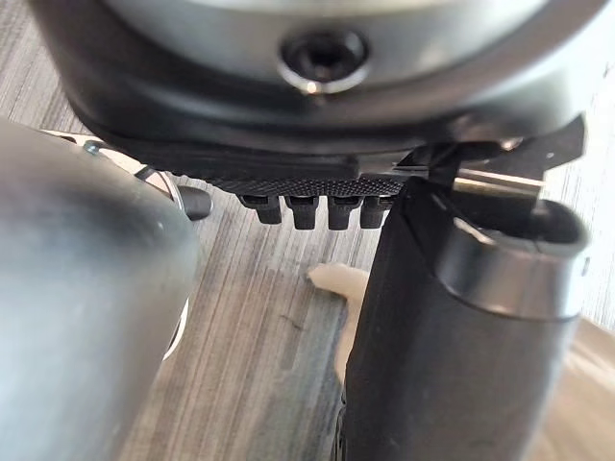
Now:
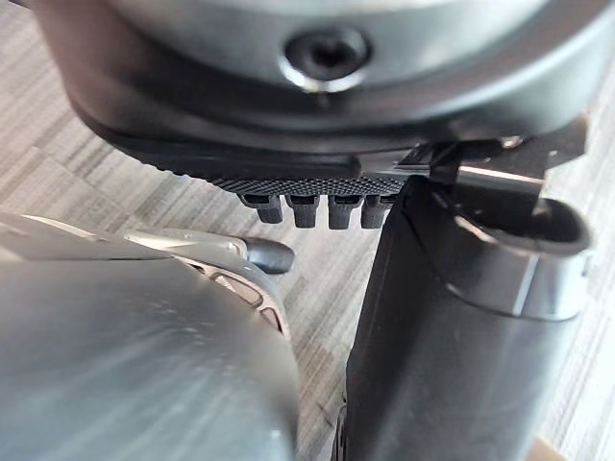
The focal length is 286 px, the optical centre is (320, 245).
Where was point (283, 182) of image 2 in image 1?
on the gripper
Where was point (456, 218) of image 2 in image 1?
on the gripper
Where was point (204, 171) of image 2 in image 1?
on the gripper
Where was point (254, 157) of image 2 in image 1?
on the gripper
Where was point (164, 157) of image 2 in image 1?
on the gripper
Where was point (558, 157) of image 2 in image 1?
on the gripper
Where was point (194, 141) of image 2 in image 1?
on the gripper
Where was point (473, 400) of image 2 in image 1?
moved
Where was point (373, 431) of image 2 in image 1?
on the gripper
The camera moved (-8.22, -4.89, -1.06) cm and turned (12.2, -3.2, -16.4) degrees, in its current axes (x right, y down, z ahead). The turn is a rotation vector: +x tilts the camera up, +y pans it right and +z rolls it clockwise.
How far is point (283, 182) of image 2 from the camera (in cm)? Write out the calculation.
Same point in image 1: it moves with the camera, so can't triangulate
Estimated depth ~ 8.4 cm
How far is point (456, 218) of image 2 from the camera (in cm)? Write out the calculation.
Same point in image 1: it moves with the camera, so can't triangulate
Estimated depth ~ 4.9 cm
